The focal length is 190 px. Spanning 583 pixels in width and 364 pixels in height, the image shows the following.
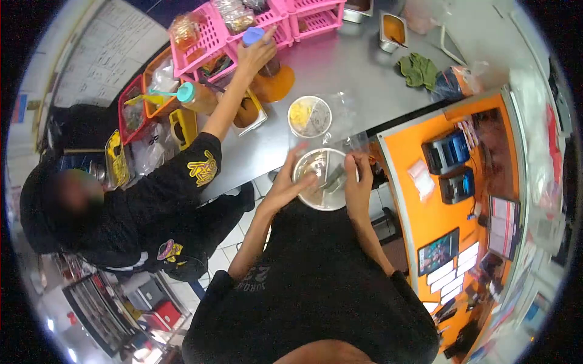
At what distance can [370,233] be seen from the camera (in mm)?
339

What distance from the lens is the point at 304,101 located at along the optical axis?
522mm

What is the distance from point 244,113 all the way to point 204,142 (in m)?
0.245

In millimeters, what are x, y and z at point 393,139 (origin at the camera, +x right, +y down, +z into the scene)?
(345, -141, 566)

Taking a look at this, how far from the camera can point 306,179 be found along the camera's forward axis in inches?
14.03

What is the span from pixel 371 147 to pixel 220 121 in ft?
1.831

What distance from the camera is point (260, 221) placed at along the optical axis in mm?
372

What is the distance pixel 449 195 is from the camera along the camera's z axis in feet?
1.730

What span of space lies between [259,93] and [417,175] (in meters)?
0.633

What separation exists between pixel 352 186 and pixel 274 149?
1.184ft

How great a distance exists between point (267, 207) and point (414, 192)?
524mm

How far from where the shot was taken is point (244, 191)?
151.5 centimetres

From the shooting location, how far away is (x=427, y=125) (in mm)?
538

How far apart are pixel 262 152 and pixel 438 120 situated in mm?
684

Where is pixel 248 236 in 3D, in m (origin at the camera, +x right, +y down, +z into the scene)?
(-0.092, 0.117, 0.378)

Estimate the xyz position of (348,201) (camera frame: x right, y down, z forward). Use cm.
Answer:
(10.4, 3.8, 33.6)

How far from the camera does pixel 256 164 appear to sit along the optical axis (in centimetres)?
63.6

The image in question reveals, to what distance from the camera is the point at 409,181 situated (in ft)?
1.863
